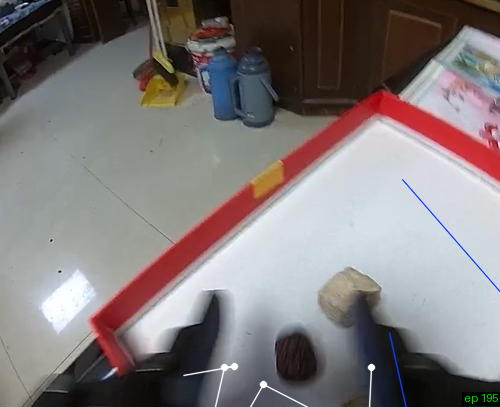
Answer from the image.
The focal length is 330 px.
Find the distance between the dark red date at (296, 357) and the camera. Looks like 141 millimetres.
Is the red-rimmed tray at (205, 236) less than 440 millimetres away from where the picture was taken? yep
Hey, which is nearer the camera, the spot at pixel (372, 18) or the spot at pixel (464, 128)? The spot at pixel (464, 128) is nearer the lens.
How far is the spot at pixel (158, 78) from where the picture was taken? The camera is 1907 millimetres from the spot at pixel (158, 78).
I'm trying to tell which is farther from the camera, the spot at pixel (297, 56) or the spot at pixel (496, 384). Probably the spot at pixel (297, 56).
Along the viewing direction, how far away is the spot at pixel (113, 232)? 1272 millimetres or so.
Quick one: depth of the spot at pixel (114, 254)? The spot at pixel (114, 254) sits about 1197 millimetres away.
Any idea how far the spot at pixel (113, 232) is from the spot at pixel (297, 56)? Looks like 1084 millimetres.
